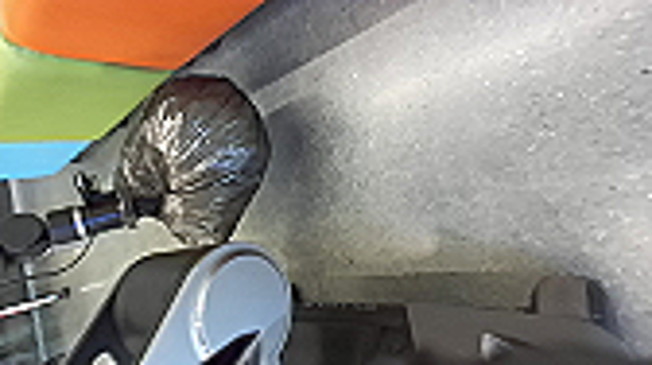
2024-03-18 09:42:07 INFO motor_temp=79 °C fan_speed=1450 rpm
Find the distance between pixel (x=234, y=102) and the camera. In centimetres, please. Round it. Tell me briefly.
Maybe 59cm.
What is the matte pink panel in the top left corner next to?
The panel in the top left corner is orange, not pink, and it is next to a green section.
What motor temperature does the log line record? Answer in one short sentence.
The log line records a motor temperature of 79 °C.
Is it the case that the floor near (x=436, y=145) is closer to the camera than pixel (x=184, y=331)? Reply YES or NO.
NO
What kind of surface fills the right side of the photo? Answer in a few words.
A speckled grey floor
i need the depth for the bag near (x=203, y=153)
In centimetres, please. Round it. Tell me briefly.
Looks like 59cm.
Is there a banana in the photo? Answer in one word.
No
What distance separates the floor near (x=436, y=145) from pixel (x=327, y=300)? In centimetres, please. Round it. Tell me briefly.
It's about 41cm.
